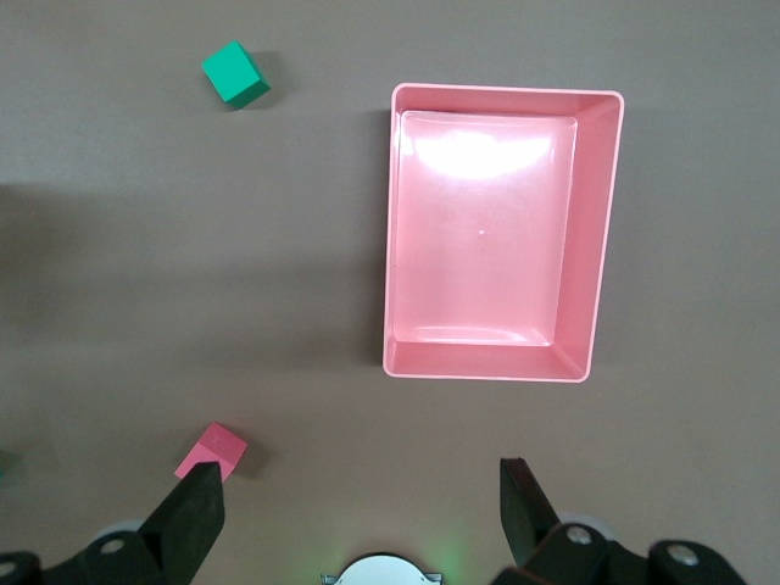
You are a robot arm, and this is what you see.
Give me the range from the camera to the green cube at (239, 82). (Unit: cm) Roughly 52.9 centimeters from the viewpoint.
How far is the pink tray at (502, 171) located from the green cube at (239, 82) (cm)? Around 32.9 centimeters, point to point.
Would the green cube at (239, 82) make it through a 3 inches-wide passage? Yes.
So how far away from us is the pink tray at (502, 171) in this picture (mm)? I'd say 594 millimeters.
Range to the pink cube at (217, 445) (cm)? 61.8 centimeters, roughly.
